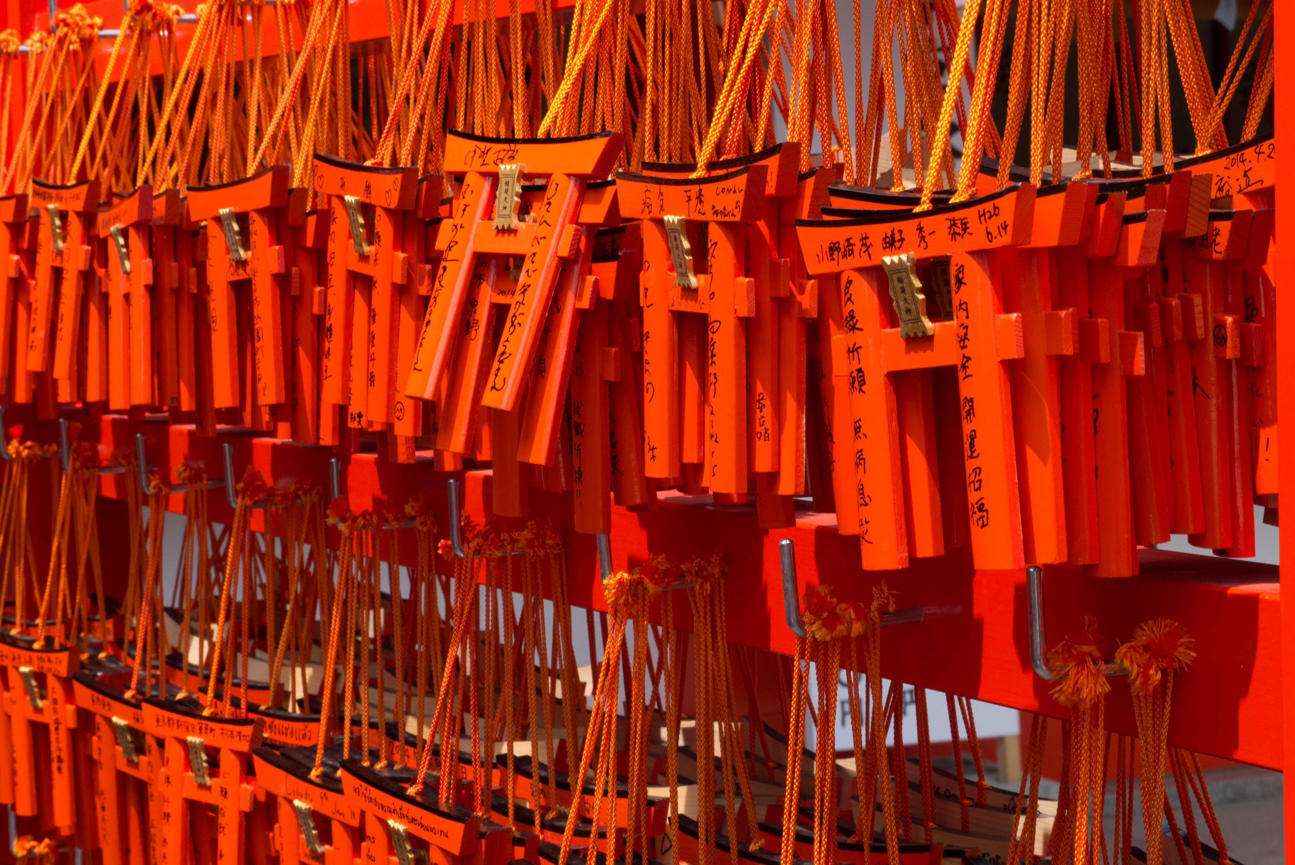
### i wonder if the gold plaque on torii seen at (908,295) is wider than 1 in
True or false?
False

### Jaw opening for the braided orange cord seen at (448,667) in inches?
0.2 in

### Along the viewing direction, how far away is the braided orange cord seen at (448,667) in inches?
47.0 in

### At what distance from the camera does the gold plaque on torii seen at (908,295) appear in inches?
34.1 in

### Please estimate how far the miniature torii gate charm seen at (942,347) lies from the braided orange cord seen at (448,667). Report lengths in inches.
17.4 in

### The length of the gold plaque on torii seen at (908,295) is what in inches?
1.4 in

